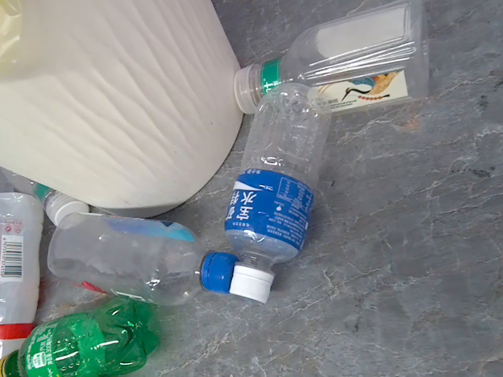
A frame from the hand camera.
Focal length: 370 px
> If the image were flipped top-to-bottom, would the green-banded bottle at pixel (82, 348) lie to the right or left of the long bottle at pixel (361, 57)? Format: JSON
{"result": "left"}
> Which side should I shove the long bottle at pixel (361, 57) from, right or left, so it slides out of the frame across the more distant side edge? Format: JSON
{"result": "right"}
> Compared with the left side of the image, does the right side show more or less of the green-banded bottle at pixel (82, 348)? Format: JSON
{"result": "less"}
